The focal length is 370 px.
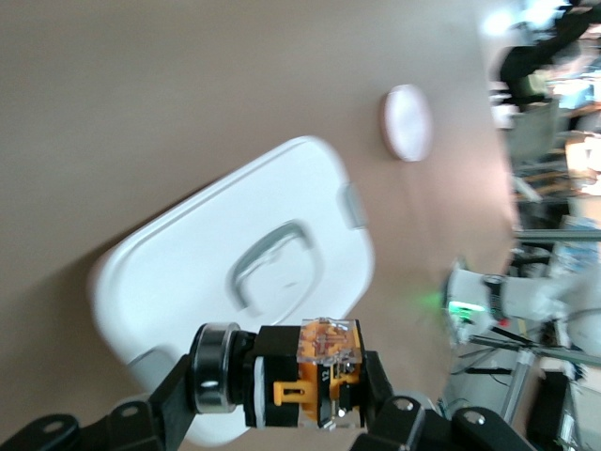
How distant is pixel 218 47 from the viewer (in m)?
0.534

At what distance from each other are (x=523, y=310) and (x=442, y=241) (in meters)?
0.289

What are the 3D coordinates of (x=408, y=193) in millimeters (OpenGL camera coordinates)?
(265, 92, -913)

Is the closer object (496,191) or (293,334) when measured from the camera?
(293,334)

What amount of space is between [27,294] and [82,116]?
20.2 cm

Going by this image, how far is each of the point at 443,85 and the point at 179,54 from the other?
836 mm

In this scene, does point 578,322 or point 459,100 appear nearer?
point 578,322

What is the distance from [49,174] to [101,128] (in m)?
0.079

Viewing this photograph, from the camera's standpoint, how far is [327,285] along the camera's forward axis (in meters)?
0.475

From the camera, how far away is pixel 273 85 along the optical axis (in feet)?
1.994

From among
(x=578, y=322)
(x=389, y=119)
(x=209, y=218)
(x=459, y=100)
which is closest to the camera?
(x=209, y=218)

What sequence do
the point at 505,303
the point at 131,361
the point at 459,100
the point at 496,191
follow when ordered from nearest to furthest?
1. the point at 131,361
2. the point at 505,303
3. the point at 459,100
4. the point at 496,191

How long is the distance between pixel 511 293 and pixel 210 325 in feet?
3.630

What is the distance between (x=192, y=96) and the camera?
50.5 cm

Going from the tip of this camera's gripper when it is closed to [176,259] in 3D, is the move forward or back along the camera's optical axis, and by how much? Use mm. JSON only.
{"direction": "forward", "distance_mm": 165}

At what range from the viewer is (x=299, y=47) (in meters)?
0.649

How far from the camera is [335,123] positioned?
71.8 centimetres

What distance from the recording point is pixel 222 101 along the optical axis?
538 millimetres

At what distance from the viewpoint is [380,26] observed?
2.733ft

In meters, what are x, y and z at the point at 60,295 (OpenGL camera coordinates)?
(-0.264, -0.072, -0.392)

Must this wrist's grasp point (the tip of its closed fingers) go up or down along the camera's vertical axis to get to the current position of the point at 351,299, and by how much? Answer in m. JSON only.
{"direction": "down", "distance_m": 0.035}

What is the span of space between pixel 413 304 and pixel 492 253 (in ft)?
1.962

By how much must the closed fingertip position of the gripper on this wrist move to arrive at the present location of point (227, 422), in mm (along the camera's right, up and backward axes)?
(-66, -131, -198)

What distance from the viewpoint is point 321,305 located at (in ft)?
1.525

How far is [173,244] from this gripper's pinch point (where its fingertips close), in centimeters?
20.1

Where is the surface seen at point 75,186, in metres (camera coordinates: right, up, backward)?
(-0.255, 0.048, -0.403)

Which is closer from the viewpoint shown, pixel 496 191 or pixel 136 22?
pixel 136 22
